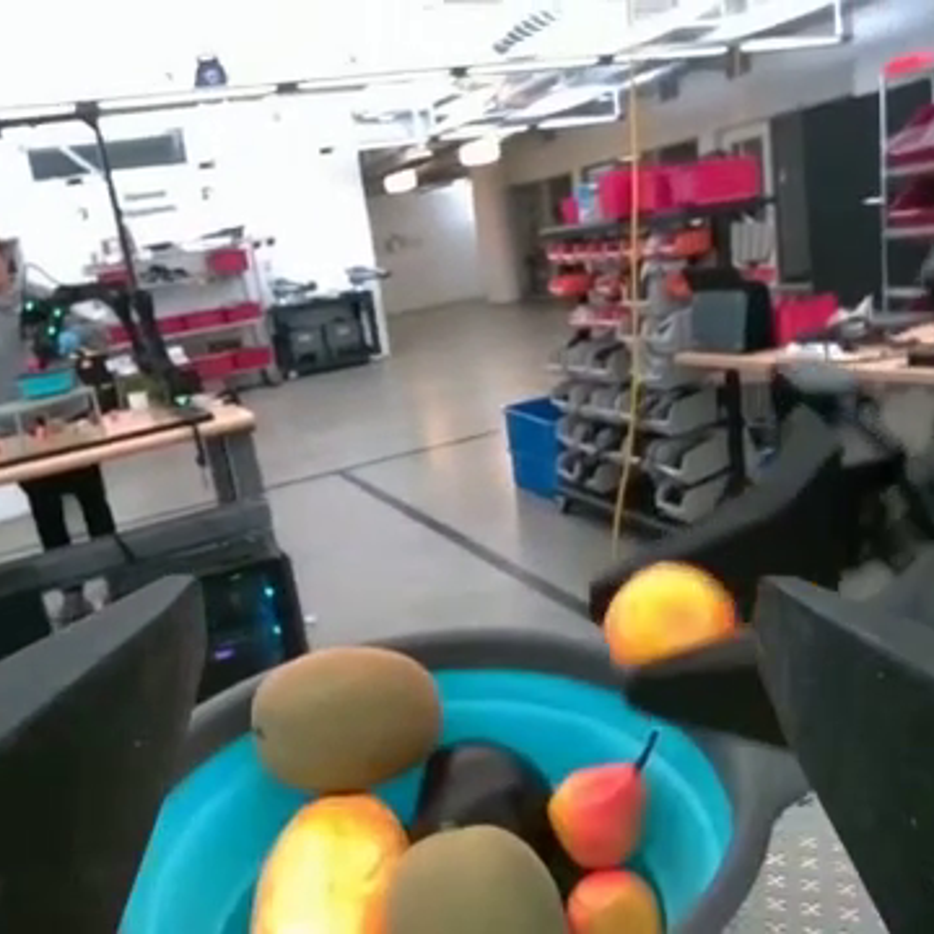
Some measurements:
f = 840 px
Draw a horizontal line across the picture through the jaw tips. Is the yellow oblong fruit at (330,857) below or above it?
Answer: below
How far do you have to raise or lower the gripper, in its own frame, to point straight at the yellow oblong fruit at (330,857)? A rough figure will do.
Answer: down by 0.15 m
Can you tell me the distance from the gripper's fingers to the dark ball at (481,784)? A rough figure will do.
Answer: 0.20 m
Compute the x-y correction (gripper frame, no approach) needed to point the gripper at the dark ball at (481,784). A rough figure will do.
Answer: right by 0.01 m and down by 0.15 m
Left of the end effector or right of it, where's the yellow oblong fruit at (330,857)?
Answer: left
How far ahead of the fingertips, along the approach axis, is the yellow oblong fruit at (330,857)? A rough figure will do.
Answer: 0.11 m
